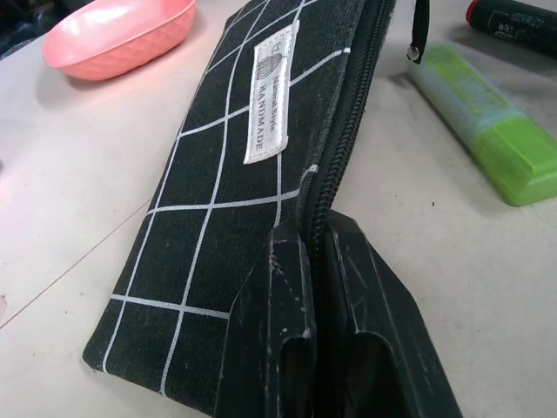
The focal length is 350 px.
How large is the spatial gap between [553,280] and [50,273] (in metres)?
0.224

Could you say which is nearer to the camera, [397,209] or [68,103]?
[397,209]

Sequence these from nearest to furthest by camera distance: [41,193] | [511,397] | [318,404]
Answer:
[318,404]
[511,397]
[41,193]

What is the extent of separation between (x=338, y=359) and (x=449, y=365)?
0.064 meters

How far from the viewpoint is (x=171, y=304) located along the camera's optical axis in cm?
13.4

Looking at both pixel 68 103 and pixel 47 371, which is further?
pixel 68 103

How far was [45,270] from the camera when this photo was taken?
18.5 centimetres

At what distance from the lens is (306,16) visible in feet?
0.468

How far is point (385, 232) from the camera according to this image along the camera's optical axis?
140 mm

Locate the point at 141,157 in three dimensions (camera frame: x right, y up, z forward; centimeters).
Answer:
(-8.9, 3.5, 22.5)

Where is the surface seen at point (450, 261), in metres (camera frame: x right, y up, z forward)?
(0.063, -0.019, 0.126)

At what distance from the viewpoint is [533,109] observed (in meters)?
0.159

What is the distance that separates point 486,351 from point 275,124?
104mm

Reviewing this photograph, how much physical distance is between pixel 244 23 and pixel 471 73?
0.423 feet

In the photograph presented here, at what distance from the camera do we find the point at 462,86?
16.4cm

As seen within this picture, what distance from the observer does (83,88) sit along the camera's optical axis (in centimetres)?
32.2

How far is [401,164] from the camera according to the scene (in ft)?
0.525
